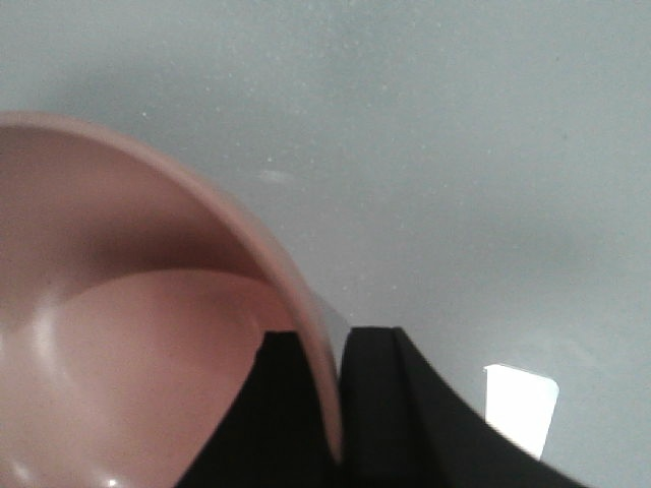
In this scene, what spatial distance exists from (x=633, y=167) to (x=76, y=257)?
0.171 m

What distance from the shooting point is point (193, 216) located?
0.146 meters

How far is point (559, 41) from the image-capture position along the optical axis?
156 mm

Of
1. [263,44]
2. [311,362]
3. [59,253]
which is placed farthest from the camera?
[263,44]

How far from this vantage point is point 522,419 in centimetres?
16.2

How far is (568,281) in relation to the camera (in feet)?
0.518

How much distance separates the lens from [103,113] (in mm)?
185

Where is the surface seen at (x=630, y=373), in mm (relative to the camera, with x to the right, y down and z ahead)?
(95, 44, 156)

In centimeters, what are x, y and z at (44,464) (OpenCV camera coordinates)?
(-8.3, 6.9, 15.1)

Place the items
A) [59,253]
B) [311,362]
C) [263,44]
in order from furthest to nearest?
1. [263,44]
2. [59,253]
3. [311,362]

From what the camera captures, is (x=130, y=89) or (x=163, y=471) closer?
(x=163, y=471)

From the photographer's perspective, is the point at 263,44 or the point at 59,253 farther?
the point at 263,44

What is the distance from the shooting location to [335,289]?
6.71 inches

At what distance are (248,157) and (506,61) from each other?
89 mm

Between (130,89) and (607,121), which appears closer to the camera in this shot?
(607,121)

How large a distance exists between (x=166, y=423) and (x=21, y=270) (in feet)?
0.209

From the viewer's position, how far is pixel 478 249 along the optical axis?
0.532 ft

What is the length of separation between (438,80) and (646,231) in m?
0.078

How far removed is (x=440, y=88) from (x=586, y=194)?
5.6cm

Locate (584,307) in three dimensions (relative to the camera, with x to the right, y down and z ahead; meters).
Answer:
(0.082, 0.023, 0.157)

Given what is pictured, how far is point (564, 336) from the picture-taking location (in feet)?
0.520

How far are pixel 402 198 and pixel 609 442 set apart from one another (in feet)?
0.327

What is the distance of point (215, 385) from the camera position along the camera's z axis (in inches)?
6.26
